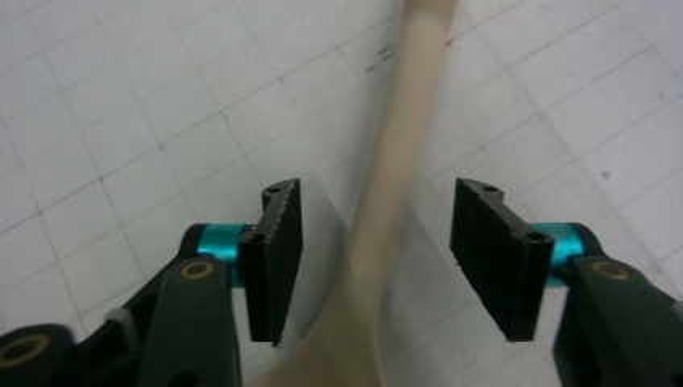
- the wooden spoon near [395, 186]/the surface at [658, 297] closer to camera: surface at [658, 297]
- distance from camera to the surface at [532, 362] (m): 0.102
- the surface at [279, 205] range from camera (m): 0.079
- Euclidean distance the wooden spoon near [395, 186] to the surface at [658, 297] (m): 0.070
